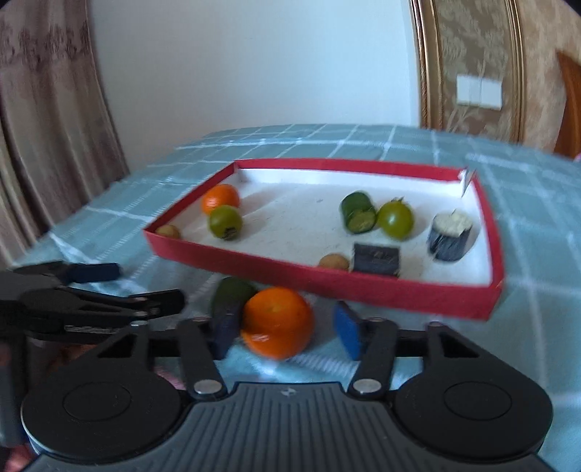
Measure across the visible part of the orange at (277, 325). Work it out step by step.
Actual size ~ 4.3 cm
Opposite edges: (273, 359), (282, 287)
Apparent size = sqrt((282 - 273)**2 + (359 - 287)**2) = 73 px
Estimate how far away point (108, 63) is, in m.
0.787
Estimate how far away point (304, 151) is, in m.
0.473
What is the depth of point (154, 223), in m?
0.265
